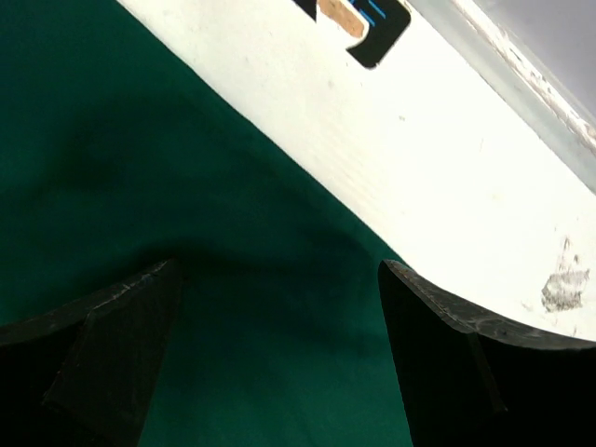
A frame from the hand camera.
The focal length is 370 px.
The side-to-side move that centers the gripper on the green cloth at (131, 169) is 57mm to the left.
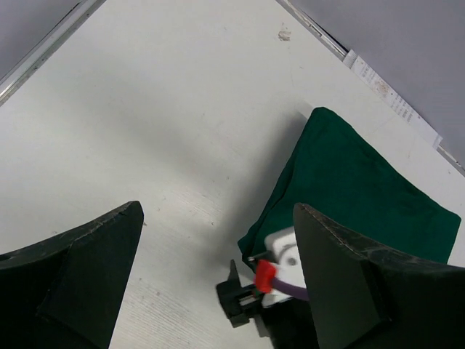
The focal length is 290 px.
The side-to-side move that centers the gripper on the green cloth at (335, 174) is 186mm to the right.
